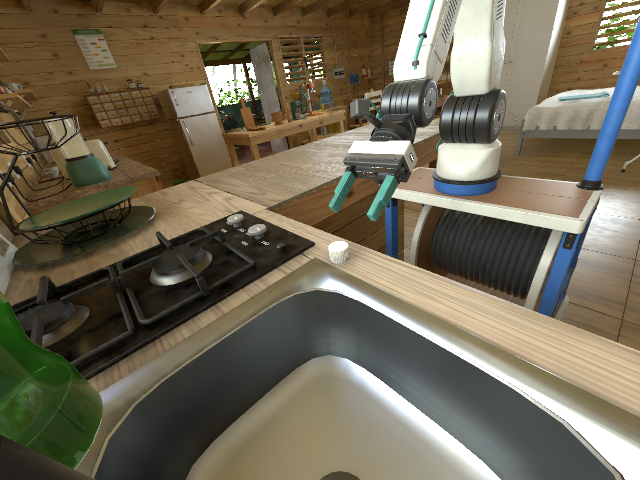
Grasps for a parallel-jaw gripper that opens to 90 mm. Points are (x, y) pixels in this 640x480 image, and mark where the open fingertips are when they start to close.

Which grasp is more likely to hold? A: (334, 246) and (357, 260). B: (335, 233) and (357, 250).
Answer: A

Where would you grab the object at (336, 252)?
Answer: [[324, 257], [355, 254]]

